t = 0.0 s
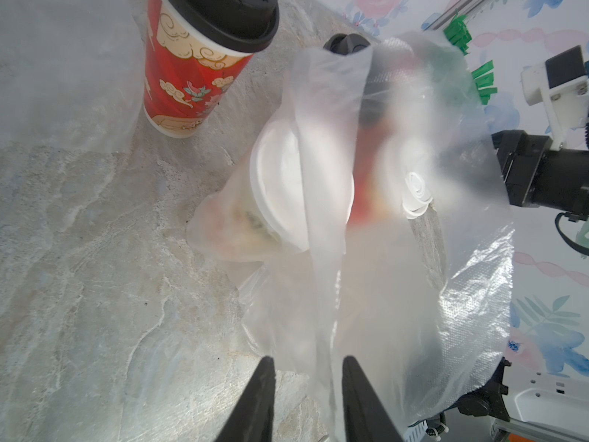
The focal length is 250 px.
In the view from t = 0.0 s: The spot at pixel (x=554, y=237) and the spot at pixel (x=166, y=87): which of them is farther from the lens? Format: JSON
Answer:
{"estimate": "spot at pixel (x=554, y=237)"}
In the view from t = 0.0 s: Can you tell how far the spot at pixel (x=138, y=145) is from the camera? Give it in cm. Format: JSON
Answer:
{"estimate_cm": 28.2}
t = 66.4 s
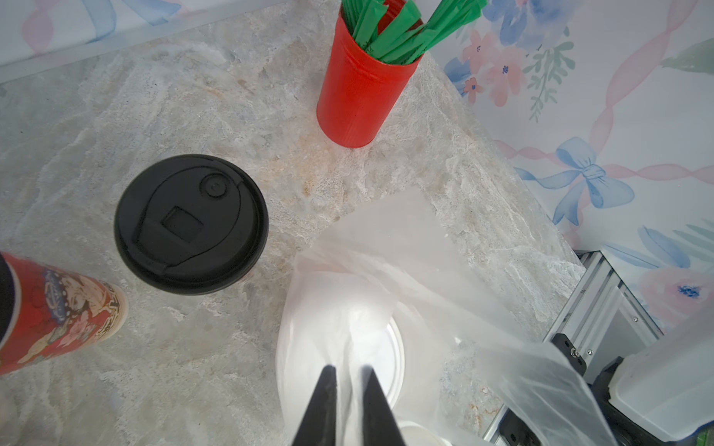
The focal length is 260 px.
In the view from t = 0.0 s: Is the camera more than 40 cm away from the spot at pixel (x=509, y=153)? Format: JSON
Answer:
{"estimate": false}
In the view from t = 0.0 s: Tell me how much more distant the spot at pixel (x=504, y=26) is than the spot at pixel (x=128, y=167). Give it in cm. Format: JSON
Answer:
{"estimate_cm": 29.2}
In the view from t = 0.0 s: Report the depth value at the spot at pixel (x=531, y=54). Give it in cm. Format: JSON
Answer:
{"estimate_cm": 53.1}
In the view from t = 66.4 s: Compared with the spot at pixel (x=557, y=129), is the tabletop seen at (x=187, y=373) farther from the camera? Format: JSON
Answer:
{"estimate": false}
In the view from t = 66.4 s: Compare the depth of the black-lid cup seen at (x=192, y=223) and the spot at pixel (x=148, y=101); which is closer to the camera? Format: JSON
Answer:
{"estimate": "black-lid cup seen at (x=192, y=223)"}
